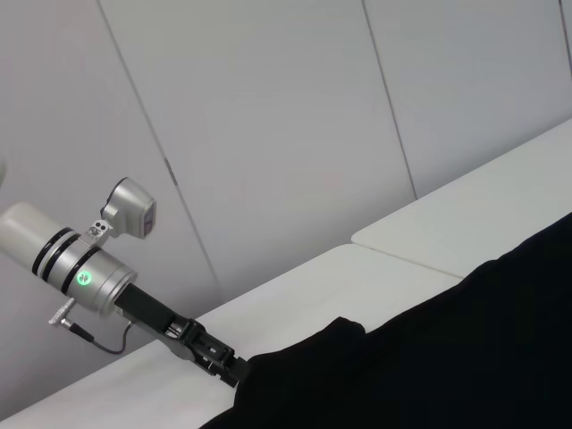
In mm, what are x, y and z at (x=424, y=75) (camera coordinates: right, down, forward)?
(231, -245, 947)

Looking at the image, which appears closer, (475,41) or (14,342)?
(14,342)

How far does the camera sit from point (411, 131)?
962mm

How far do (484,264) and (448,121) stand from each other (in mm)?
415

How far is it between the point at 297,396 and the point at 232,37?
535mm

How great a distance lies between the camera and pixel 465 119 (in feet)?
3.27

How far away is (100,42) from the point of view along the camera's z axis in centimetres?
74.8

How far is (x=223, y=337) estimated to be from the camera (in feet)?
2.32

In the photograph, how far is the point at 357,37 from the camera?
88.6 centimetres

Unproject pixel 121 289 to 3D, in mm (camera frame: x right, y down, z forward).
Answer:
(-169, 73, 544)

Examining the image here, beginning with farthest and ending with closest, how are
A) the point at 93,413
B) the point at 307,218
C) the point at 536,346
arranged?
the point at 307,218
the point at 93,413
the point at 536,346

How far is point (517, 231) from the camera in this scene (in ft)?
2.31

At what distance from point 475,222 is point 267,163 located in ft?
1.08

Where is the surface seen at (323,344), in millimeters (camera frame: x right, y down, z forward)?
(35, 142, 598)

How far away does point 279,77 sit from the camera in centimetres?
85.2

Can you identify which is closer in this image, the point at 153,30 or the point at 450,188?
the point at 153,30

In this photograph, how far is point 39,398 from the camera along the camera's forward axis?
0.79 metres

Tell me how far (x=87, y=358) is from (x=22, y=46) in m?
0.45

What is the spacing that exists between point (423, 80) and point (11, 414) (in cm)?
82.3

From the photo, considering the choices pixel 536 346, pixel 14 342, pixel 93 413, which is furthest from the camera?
pixel 14 342

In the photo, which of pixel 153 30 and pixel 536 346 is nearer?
pixel 536 346

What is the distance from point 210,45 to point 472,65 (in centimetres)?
47.7

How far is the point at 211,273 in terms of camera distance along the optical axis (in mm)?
875
